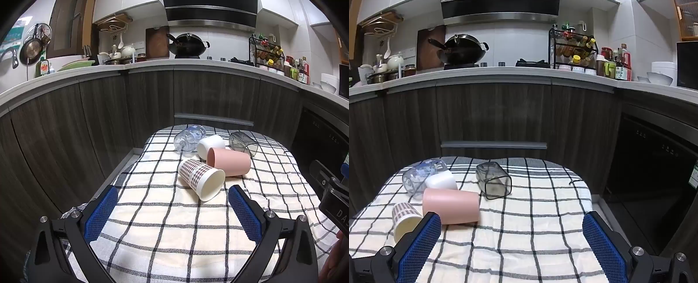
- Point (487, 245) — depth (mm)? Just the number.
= 264
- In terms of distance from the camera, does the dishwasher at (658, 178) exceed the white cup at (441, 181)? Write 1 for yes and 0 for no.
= 1
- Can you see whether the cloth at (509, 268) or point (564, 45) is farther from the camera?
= point (564, 45)
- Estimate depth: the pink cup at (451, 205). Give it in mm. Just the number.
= 282
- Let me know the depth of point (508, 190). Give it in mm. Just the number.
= 431
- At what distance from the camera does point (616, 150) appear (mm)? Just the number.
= 922
